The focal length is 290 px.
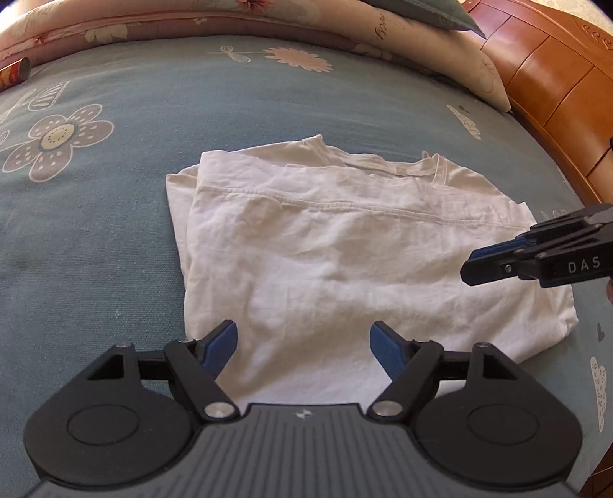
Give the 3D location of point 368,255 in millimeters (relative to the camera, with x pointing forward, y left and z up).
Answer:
(235, -55, 2)

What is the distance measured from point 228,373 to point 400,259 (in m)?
0.170

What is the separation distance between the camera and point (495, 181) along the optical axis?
39.6cm

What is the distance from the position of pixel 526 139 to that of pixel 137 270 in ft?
3.534

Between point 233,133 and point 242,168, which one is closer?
point 242,168

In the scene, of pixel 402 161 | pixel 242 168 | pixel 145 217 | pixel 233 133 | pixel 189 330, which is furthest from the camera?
pixel 402 161

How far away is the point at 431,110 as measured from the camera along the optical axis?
1.612 ft

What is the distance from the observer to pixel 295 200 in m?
0.246

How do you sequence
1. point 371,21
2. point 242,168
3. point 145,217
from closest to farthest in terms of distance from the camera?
point 145,217
point 242,168
point 371,21

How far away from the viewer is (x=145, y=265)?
18.8 centimetres

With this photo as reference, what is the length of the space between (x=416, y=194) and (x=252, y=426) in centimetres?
30.6

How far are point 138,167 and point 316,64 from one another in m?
0.444

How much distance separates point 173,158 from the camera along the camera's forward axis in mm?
252

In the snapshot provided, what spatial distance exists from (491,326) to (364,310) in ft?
0.472

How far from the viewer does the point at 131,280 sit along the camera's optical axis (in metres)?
0.179

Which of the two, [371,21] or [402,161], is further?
[371,21]

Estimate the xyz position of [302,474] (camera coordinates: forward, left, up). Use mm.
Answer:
(40, 0, -38)

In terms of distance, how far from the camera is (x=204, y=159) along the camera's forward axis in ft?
0.806

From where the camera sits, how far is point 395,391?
6.7 cm

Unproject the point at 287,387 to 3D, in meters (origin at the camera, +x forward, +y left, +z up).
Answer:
(0.167, 0.010, -0.082)

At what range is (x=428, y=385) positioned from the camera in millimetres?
73

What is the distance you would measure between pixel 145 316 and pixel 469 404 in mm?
186

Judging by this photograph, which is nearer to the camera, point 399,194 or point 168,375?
point 168,375
